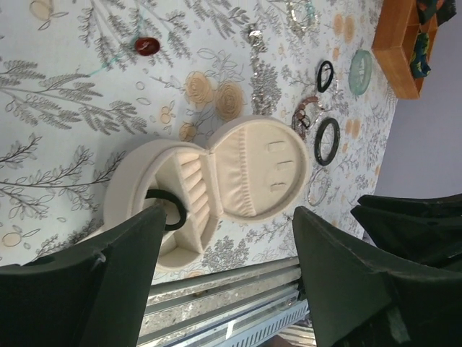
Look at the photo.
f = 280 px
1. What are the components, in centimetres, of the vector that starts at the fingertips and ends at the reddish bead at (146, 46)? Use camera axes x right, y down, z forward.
(-5.6, -11.0, 4.7)
